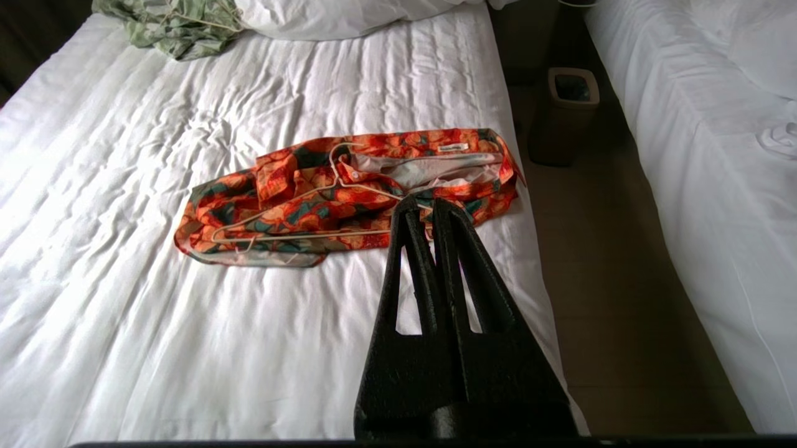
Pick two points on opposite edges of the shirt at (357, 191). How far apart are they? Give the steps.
Actual size ≈ 60.6 cm
Endpoints: (175, 235), (510, 155)
Apparent size = √((510 − 175)² + (235 − 155)²) = 344 px
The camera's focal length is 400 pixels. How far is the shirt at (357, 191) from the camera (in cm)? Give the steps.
Depth = focal length × actual size / apparent size = 400 × 60.6 / 344 = 70.5 cm
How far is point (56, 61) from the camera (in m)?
1.009
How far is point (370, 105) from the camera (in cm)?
89.4
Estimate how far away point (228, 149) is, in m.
0.821
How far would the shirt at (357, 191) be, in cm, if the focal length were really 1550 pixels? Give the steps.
Depth = focal length × actual size / apparent size = 1550 × 60.6 / 344 = 273.1 cm
